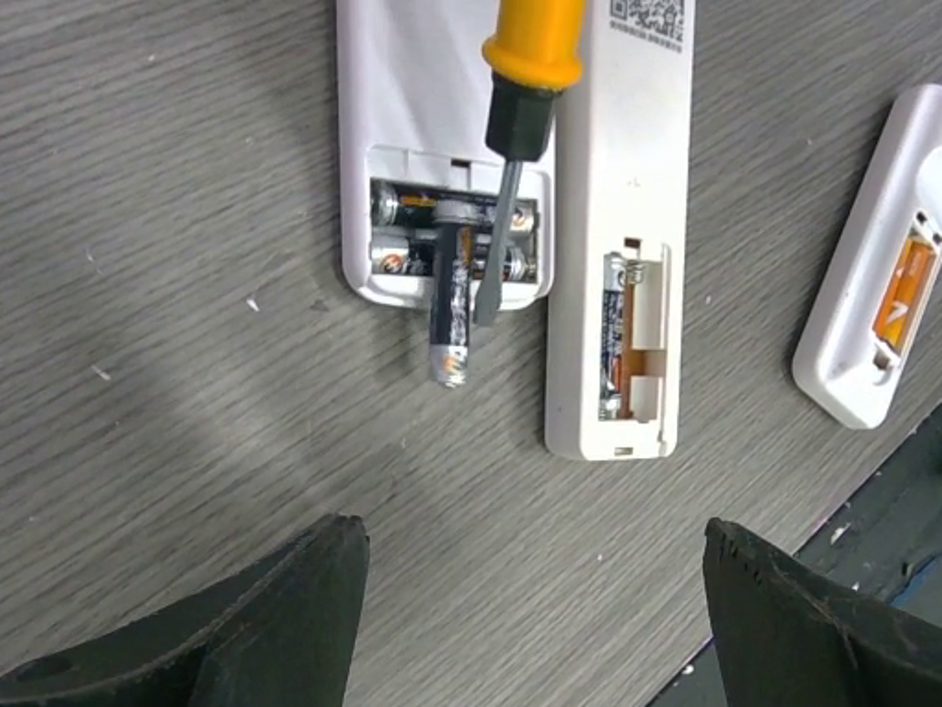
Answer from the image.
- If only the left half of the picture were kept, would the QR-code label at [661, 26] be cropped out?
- yes
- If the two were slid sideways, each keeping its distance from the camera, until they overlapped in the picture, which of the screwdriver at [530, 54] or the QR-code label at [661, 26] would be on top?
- the screwdriver
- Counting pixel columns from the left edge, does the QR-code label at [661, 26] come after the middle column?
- yes
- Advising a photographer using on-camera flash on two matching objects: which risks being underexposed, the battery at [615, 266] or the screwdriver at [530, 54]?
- the battery
